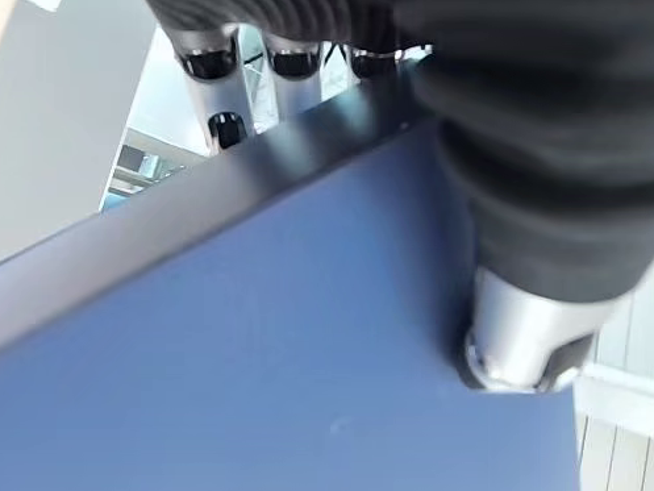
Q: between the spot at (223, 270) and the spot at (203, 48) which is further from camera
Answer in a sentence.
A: Of the spot at (223, 270) and the spot at (203, 48), the one farther from the camera is the spot at (203, 48).
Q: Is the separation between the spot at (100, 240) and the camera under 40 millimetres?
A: no
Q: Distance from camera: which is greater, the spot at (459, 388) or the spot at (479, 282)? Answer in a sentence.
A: In terms of distance to the camera, between the spot at (459, 388) and the spot at (479, 282) the larger belongs to the spot at (459, 388).
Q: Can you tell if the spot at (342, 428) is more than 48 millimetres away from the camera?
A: yes
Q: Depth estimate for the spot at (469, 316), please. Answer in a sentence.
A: The distance between the lens and the spot at (469, 316) is 96 millimetres.
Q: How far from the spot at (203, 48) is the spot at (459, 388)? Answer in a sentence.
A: Going straight from the spot at (459, 388) to the spot at (203, 48) covers 102 millimetres.
